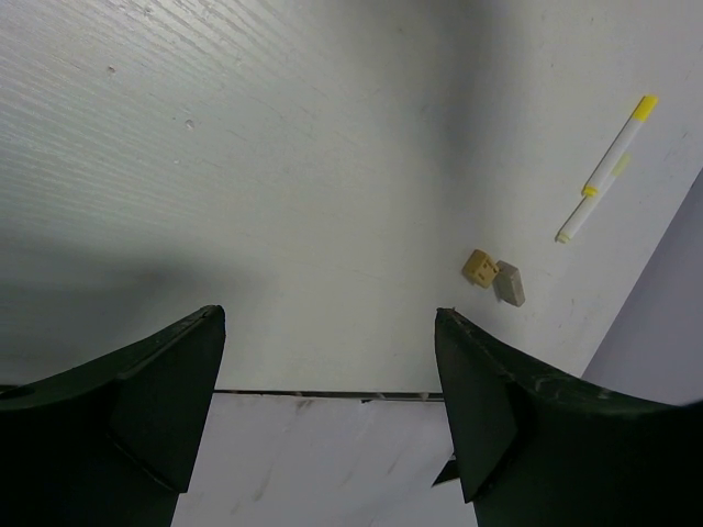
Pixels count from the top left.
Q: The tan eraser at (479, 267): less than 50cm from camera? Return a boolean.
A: true
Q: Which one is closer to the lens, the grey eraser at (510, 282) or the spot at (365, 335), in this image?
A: the spot at (365, 335)
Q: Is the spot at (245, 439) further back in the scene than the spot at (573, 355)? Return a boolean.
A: false
